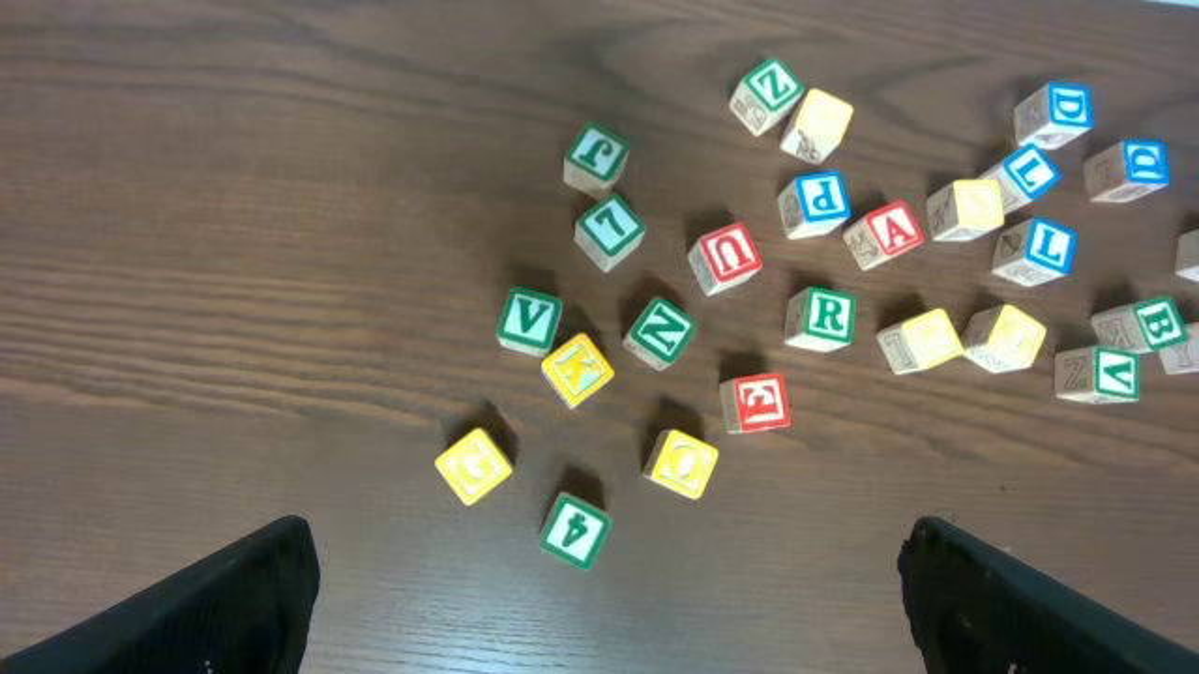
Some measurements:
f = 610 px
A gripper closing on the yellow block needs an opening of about 3.5 centimetres.
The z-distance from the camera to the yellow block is 33.1 centimetres.
